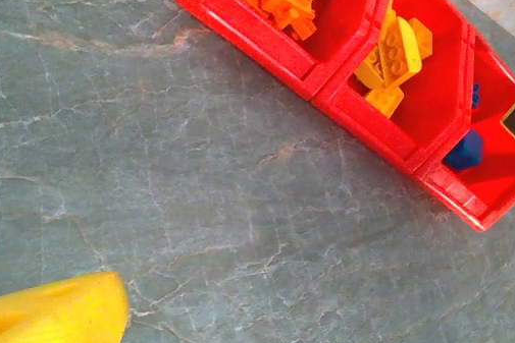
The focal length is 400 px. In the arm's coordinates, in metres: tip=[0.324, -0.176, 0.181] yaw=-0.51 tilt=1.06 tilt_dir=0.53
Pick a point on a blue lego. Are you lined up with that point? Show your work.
Blue lego: pixel (466, 156)
Where the gripper would land if it went straight down: (111, 302)
Error right in the image: about 0.301 m
Error up in the image: about 0.143 m
Image right, in the arm's axes = (cos(yaw), sin(yaw)) = (cos(-0.51), sin(-0.51)) = (0.873, -0.488)
Image up, in the arm's axes = (-sin(yaw), cos(yaw)) = (0.488, 0.873)
Move = error right * image right + error up * image up = 0.301 * (0.873, -0.488) + 0.143 * (0.488, 0.873) = (0.333, -0.022) m
Target = tip + move = (0.324, -0.176) + (0.333, -0.022) = (0.657, -0.198) m
Length of the move = sqrt(0.333^2 + (-0.022)^2) = 0.334 m
Lined up (within 0.02 m)? 0.334 >= 0.02, so no
